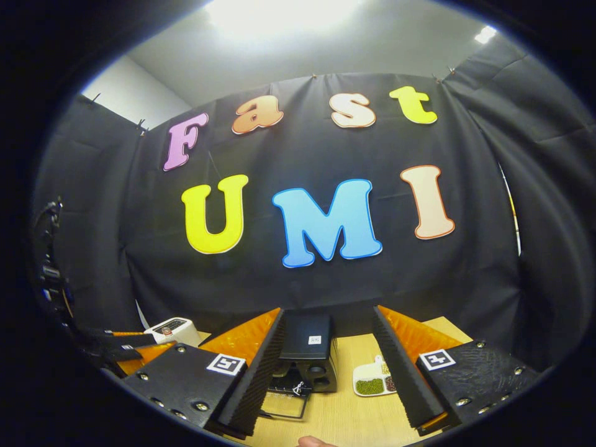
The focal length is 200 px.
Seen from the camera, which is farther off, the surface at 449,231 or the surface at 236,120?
It would be the surface at 236,120.
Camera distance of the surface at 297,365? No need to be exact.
The camera is 322 mm from the surface at 297,365.
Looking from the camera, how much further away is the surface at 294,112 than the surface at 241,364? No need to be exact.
Something like 618 mm.
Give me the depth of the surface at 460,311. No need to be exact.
Somewhere near 519 mm.
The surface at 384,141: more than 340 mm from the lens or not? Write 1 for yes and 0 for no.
1
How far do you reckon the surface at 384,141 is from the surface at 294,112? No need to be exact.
Close to 375 mm.
